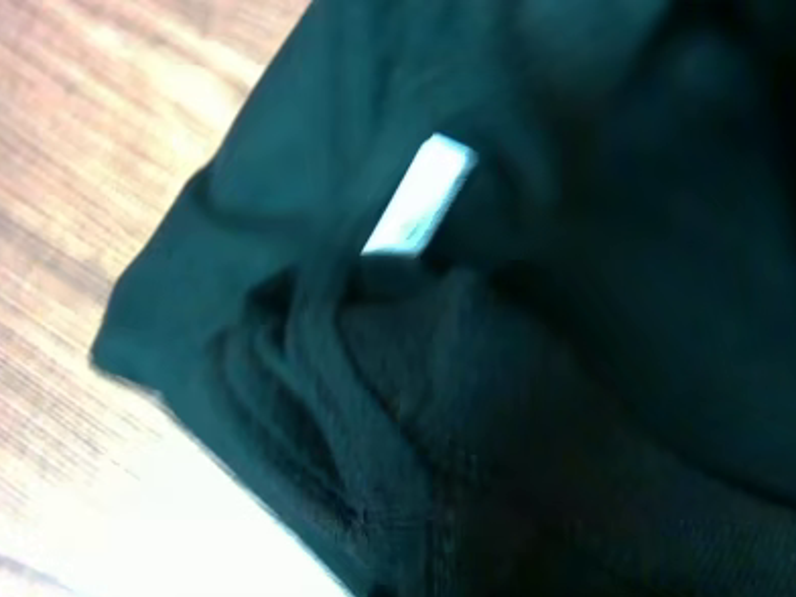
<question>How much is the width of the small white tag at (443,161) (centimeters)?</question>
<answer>About 1.2cm across.</answer>
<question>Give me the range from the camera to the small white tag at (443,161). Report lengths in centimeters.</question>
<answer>Looks like 14.9cm.</answer>
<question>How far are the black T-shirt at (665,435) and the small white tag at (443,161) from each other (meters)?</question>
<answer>approx 0.081m</answer>
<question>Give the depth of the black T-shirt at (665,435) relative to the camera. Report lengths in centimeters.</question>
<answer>Approximately 15.2cm.</answer>
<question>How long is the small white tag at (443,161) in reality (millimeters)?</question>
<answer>Estimated 29mm.</answer>
